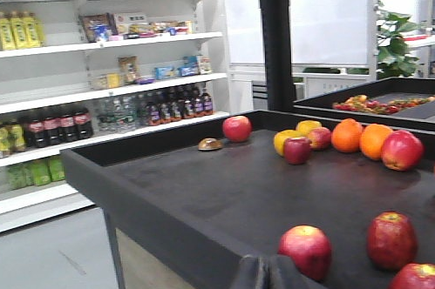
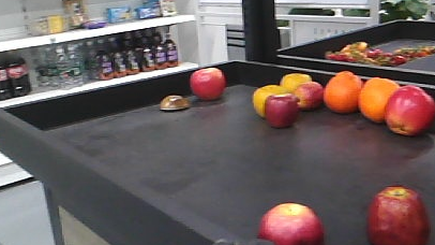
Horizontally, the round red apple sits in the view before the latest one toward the right.
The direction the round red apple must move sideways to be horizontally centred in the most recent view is left.
